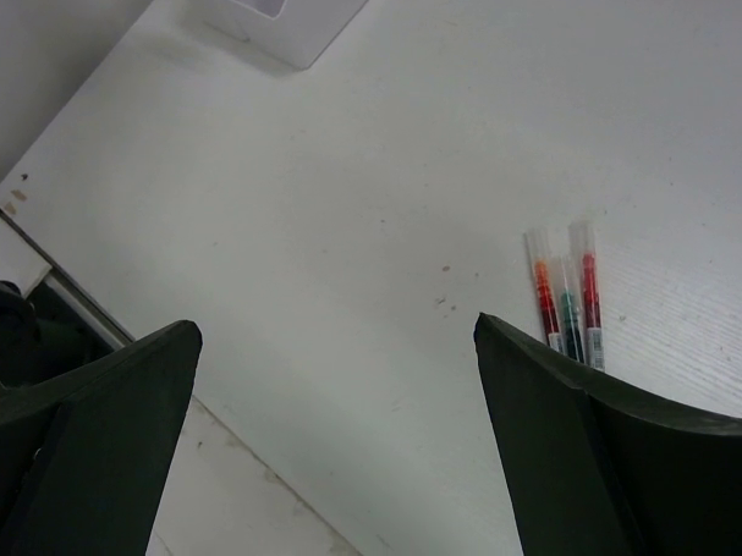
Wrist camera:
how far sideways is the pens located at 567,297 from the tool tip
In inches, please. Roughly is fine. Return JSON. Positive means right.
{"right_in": 6}
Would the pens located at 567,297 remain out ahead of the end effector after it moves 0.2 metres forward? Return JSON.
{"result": false}
